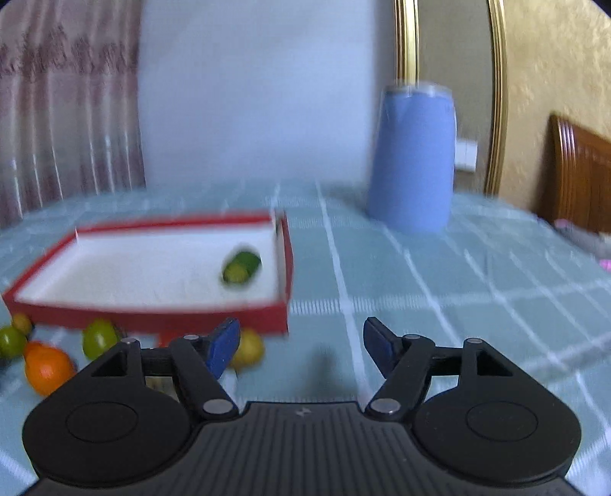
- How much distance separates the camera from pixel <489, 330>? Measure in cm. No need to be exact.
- 21cm
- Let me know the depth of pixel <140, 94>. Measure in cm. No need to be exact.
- 110cm
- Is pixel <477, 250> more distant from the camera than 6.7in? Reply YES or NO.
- YES
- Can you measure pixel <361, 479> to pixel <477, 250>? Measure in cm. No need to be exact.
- 41cm
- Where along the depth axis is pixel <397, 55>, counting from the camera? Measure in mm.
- 752mm
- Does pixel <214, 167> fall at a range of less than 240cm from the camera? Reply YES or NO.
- YES
